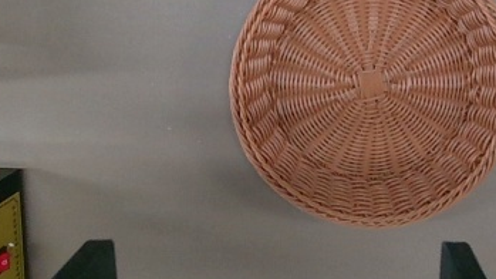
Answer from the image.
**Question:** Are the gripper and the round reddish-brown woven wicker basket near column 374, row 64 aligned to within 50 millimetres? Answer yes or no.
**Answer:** No

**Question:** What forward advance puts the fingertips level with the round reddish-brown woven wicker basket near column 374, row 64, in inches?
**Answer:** 17.1 inches

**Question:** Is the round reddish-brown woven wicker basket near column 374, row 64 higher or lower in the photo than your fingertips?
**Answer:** Higher

